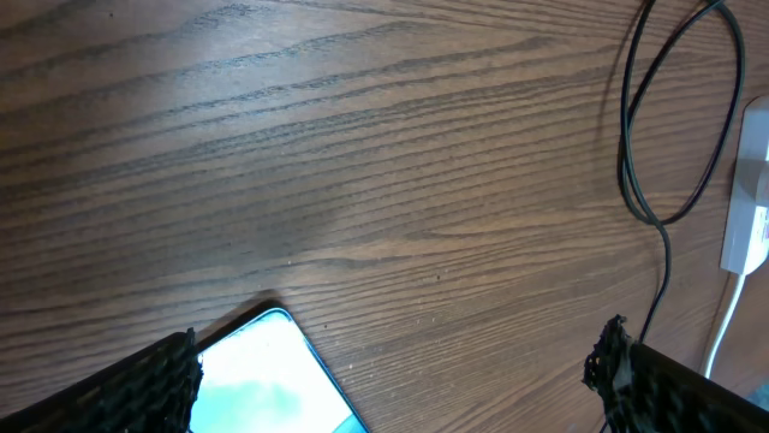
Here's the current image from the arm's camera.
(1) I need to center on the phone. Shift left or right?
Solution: left
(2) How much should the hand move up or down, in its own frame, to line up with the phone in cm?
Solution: down 11.1
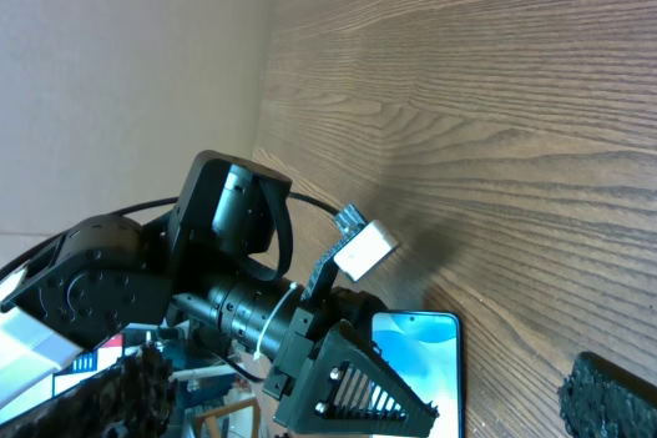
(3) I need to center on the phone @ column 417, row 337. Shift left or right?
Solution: right
